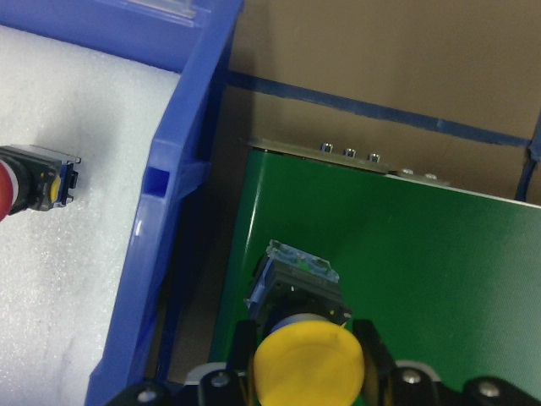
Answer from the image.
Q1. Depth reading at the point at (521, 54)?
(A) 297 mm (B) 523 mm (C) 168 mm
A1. A

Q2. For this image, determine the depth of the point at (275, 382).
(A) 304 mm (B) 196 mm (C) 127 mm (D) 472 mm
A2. C

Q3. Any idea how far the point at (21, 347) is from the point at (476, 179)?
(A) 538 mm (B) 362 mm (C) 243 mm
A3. B

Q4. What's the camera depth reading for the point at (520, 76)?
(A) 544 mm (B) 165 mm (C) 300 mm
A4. C

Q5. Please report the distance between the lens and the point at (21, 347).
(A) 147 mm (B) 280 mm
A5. B

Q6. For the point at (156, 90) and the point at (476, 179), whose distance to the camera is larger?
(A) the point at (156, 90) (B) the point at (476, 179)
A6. B

